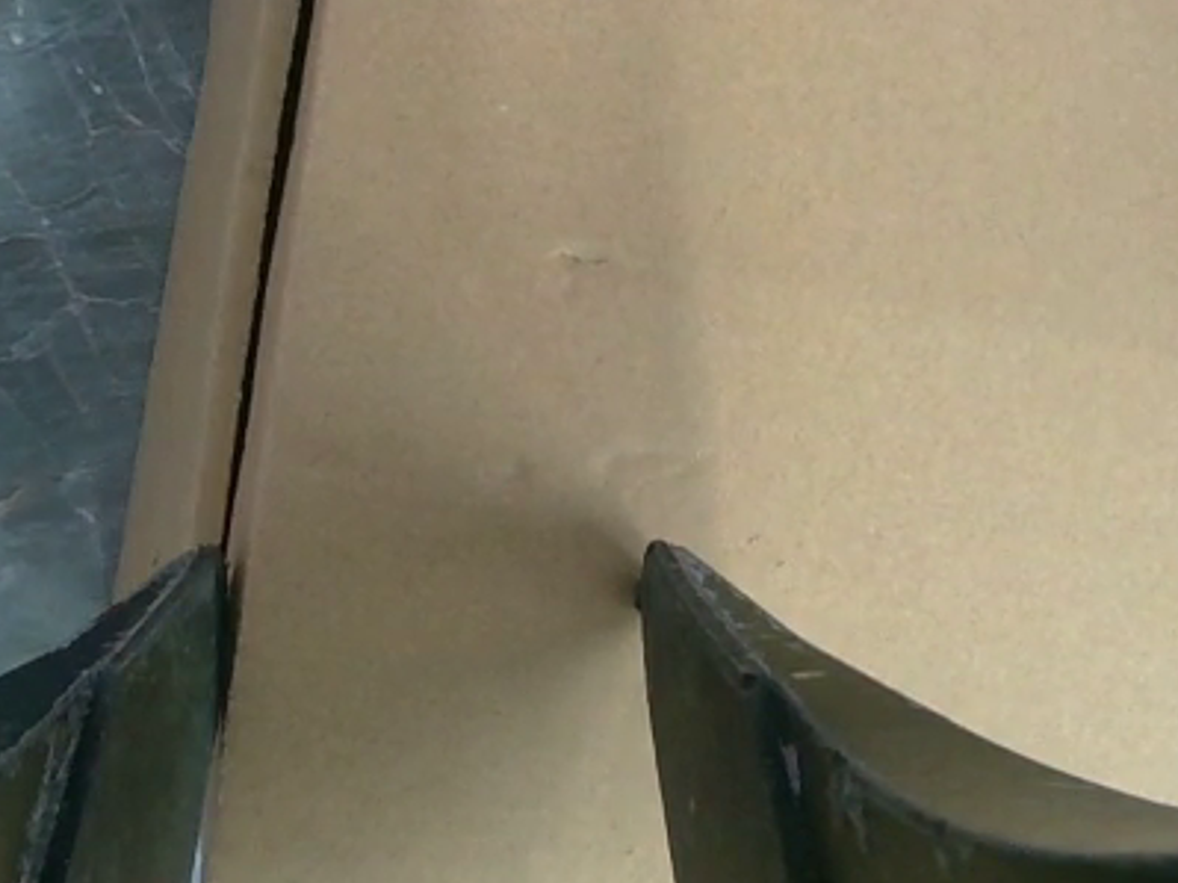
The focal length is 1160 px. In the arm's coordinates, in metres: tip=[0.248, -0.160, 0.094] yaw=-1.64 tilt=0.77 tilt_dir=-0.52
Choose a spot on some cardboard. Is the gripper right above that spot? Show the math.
Cardboard: at (834, 137)
Spot straight below the gripper: (435, 563)
Error right in the image ~ 0.069 m
Error up in the image ~ 0.055 m
Image right, in the arm's axes = (cos(yaw), sin(yaw)) = (cos(-1.64), sin(-1.64)) = (-0.069, -0.998)
Image up, in the arm's axes = (-sin(yaw), cos(yaw)) = (0.998, -0.069)
Move = error right * image right + error up * image up = 0.069 * (-0.069, -0.998) + 0.055 * (0.998, -0.069) = (0.050, -0.073) m
Target = tip + move = (0.248, -0.160) + (0.050, -0.073) = (0.298, -0.233) m
Distance to move = sqrt(0.050**2 + (-0.073)**2) = 0.088 m
Lined up (within 0.02 m)? 0.088 >= 0.02, so no
